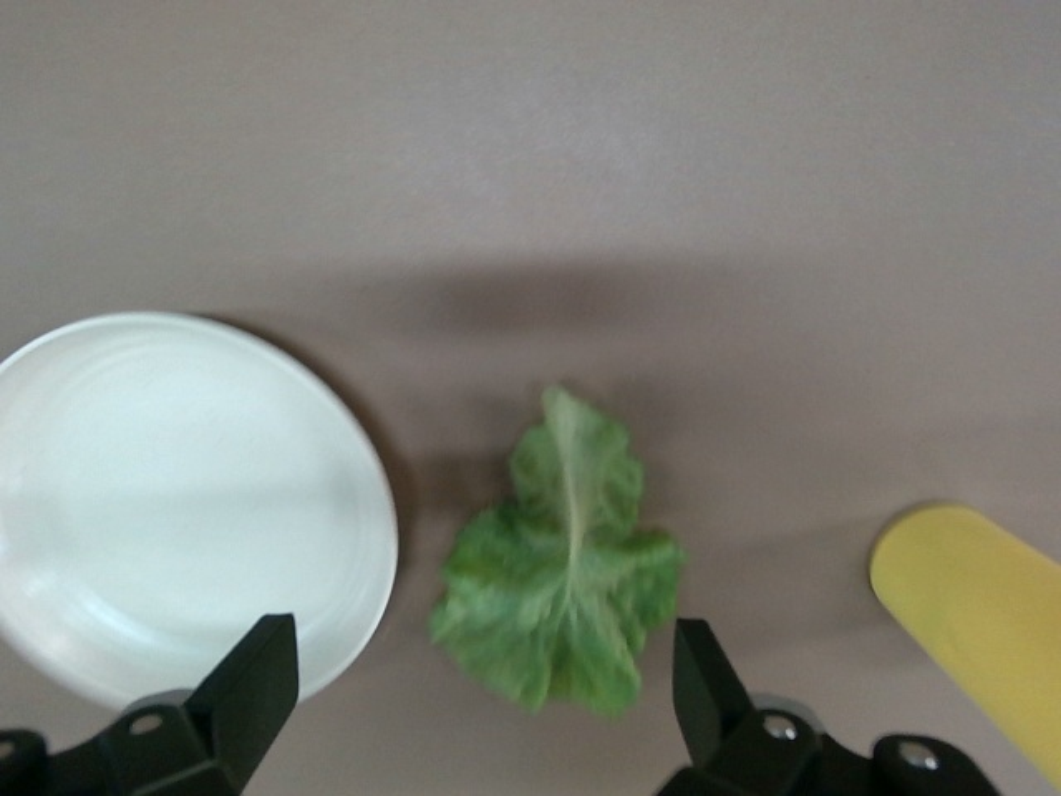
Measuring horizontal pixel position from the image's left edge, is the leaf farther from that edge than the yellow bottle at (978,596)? No
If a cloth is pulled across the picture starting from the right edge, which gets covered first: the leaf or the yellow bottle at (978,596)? The yellow bottle
